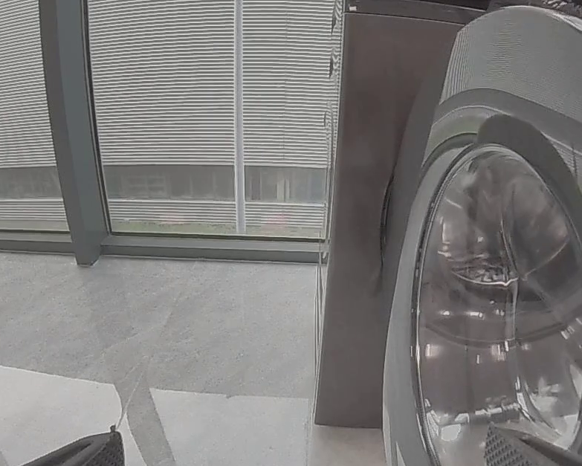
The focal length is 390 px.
Not the pixel distance, the real one: how far is the spot at column 357, row 296 from the spot at column 262, row 156 in inches? Answer in JSON. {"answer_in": 31.2}
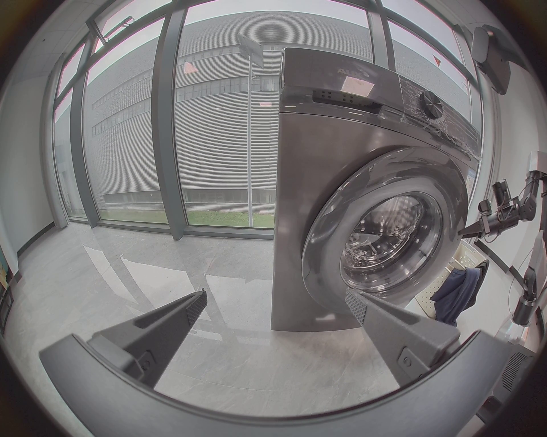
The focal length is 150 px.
Not the pixel distance, the real one: how far is the spot at column 301, row 255 from the spot at column 332, row 121 in inches? Answer in JSON. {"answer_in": 10.5}
